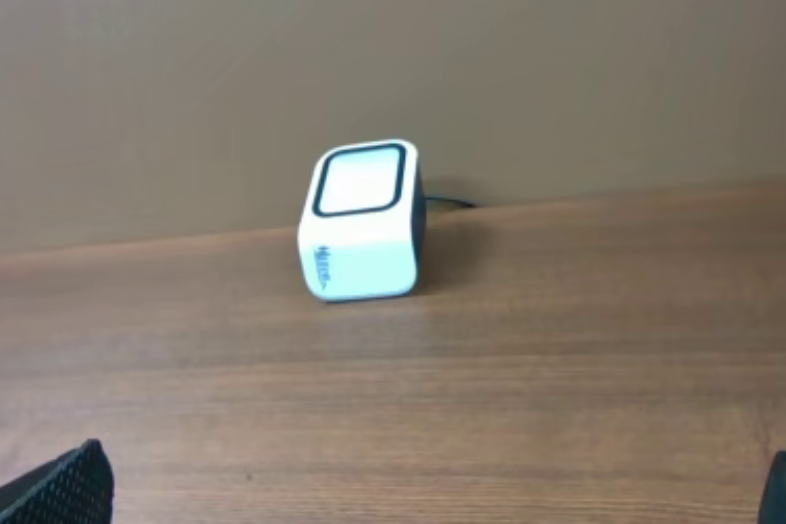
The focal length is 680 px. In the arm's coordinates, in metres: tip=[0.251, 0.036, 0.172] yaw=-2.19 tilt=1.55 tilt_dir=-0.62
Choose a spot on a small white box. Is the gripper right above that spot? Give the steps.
Small white box: pixel (362, 223)
Going straight down, the gripper lands: below the picture
Error right in the picture ~ -0.079 m
Error up in the picture ~ 0.385 m
Picture right, in the arm's axes = (cos(yaw), sin(yaw)) = (cos(-2.19), sin(-2.19)) = (-0.580, -0.814)
Picture up, in the arm's axes = (-sin(yaw), cos(yaw)) = (0.814, -0.580)
Move = error right * picture right + error up * picture up = -0.079 * (-0.580, -0.814) + 0.385 * (0.814, -0.580) = (0.359, -0.159) m
Target = tip + move = (0.251, 0.036) + (0.359, -0.159) = (0.610, -0.123) m
Length of the move = sqrt(0.359**2 + (-0.159)**2) = 0.393 m
Lined up (within 0.02 m)? 0.393 >= 0.02, so no
